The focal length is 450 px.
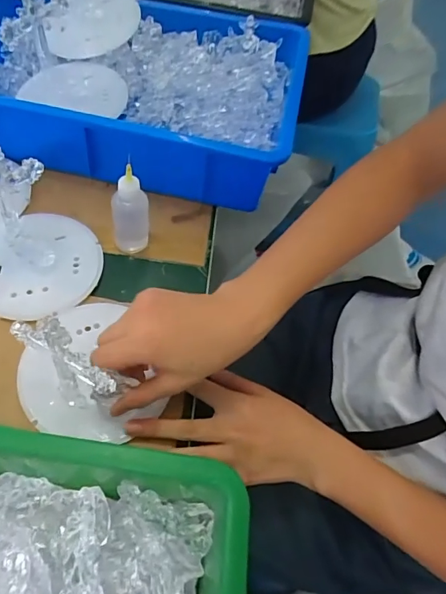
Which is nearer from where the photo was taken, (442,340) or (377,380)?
(442,340)

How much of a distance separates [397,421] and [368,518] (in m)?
0.092

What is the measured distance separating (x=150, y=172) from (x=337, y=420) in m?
0.320

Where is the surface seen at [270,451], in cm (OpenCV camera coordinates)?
(3.5, 12.0, 36.0)

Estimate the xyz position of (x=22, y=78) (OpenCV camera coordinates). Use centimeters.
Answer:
(-25.6, -27.8, 53.7)

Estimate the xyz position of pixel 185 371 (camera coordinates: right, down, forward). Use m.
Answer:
(-0.028, 0.051, 0.311)

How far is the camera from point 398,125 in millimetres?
1540

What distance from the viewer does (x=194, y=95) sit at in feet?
1.709

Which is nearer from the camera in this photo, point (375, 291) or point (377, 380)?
point (377, 380)

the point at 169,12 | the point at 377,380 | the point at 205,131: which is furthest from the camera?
the point at 169,12

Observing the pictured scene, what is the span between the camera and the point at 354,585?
0.446 metres

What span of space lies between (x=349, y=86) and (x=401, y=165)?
2.498ft

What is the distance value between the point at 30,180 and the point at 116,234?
0.097m

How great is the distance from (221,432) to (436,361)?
0.571 feet

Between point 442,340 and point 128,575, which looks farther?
point 442,340

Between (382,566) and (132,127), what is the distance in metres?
0.476

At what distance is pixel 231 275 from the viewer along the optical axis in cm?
83.7

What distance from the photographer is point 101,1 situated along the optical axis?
0.539 m

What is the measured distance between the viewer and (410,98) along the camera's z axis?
4.930ft

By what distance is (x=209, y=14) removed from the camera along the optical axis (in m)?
0.569

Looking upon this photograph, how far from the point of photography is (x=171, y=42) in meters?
0.513

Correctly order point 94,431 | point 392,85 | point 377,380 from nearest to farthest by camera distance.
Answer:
point 94,431
point 377,380
point 392,85

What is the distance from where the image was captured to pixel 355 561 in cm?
43.9
